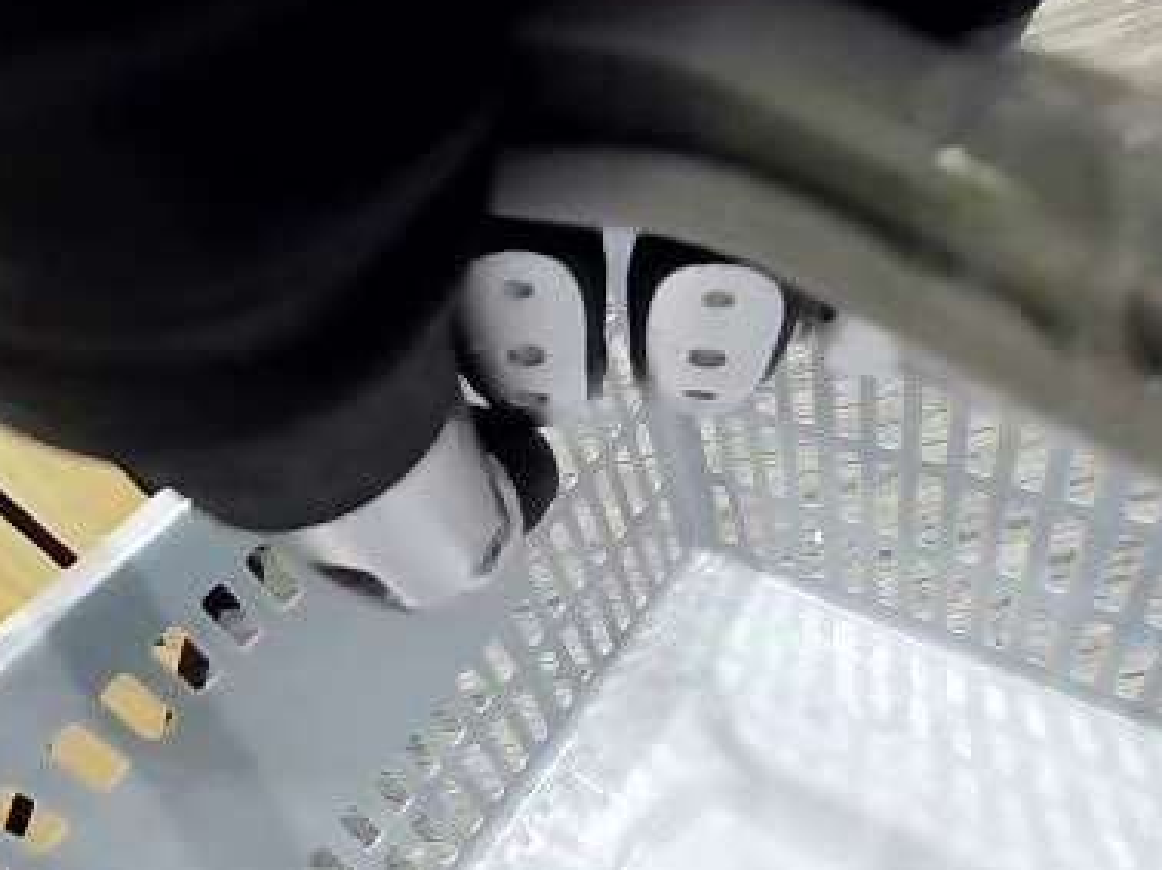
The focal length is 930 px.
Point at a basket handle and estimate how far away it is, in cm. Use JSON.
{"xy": [1108, 250], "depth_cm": 5.9}
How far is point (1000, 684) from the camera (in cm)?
32.2
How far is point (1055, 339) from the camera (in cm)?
6.3
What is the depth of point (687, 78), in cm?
6.5
